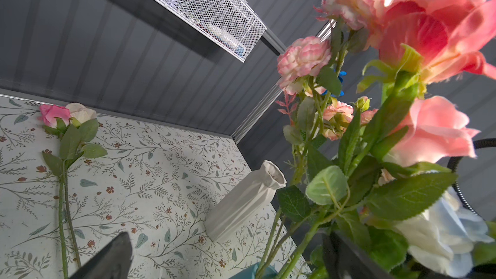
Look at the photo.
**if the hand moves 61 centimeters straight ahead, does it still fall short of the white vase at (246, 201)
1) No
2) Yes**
1

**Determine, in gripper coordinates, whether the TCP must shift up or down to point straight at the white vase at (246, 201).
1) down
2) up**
1

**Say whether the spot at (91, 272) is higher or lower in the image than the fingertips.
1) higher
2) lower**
2

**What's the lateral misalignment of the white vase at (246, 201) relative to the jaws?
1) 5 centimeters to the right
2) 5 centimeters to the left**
1

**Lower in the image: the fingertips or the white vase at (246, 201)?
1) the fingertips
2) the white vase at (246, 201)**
1

